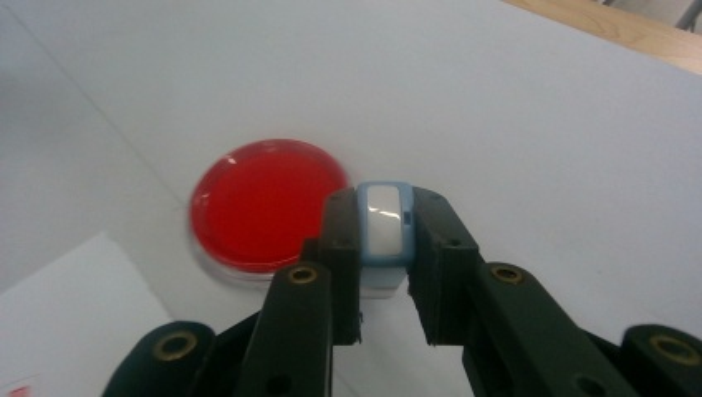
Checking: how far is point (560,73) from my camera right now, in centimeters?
roughly 24.5 cm

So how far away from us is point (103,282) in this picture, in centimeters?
roughly 16.4 cm

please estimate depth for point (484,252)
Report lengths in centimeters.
roughly 16.8 cm

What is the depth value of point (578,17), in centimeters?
roughly 32.1 cm

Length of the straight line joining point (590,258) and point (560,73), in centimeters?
roughly 14.2 cm

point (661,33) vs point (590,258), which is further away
point (661,33)

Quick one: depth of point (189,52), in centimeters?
roughly 26.9 cm

